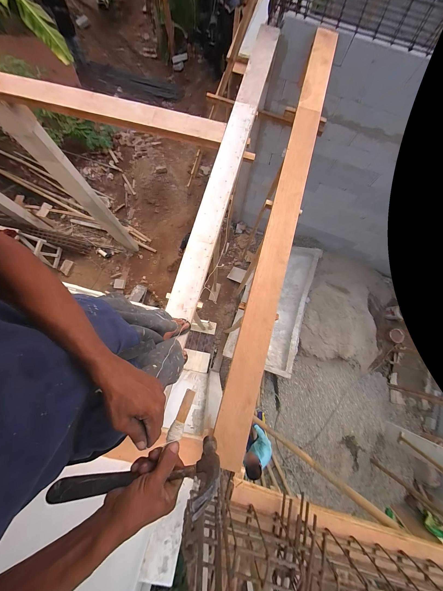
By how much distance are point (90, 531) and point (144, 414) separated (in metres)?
0.147

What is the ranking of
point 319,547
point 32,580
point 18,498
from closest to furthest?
1. point 18,498
2. point 32,580
3. point 319,547

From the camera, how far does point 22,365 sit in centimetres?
19.9

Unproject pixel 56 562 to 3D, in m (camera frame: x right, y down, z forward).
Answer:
(-0.189, 0.306, 0.222)

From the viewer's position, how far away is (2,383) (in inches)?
6.94

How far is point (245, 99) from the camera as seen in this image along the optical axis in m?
1.670

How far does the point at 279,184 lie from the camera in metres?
1.452

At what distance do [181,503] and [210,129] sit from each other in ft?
8.124

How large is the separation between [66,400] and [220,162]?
171.3cm

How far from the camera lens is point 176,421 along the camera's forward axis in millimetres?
338

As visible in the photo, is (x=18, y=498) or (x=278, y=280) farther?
(x=278, y=280)

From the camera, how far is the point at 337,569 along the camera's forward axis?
0.882 meters

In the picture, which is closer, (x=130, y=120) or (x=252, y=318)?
(x=252, y=318)

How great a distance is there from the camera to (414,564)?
0.987 metres

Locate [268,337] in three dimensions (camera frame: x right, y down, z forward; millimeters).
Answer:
(274, 245, 1178)

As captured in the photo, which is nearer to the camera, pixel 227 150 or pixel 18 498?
pixel 18 498

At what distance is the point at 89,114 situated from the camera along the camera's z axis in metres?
1.613

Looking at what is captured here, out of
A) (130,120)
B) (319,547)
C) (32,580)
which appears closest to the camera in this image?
(32,580)

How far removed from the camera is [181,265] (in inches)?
53.96

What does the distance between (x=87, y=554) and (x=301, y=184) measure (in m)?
1.737

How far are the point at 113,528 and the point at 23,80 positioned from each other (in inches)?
110.13

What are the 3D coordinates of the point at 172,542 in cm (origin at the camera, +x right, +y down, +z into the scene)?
(-26.6, 133.4, 105.5)

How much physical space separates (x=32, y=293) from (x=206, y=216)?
130.9 centimetres
